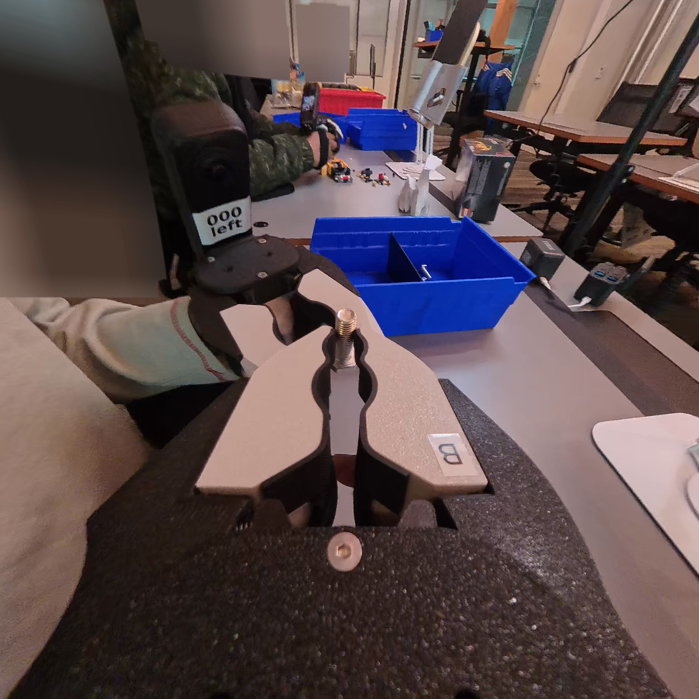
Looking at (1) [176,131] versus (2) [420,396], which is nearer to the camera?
(2) [420,396]

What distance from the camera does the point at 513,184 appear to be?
12.057ft

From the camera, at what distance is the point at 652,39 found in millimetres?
3736

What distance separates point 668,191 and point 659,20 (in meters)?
4.755

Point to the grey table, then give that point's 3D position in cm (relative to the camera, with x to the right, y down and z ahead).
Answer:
[529, 378], at (24.8, 4.0, 40.3)

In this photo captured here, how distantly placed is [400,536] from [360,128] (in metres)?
1.562

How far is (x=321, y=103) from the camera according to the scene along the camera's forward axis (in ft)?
4.933

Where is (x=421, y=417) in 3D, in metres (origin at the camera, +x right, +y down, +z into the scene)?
(0.020, 0.019, 0.081)

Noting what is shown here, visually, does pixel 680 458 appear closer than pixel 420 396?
No

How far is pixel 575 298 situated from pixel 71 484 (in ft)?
2.433

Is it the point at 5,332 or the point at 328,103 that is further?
the point at 328,103

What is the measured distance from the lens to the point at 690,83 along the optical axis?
2.004m

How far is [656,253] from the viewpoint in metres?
2.303

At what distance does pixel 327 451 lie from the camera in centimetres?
7.3

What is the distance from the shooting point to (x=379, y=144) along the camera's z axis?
1.308m

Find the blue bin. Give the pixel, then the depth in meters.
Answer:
(435,302), 0.403 meters

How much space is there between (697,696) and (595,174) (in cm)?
236.8

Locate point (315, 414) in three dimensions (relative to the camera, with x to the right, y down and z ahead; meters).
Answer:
(-0.010, 0.018, 0.082)

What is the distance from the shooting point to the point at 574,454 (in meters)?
0.327
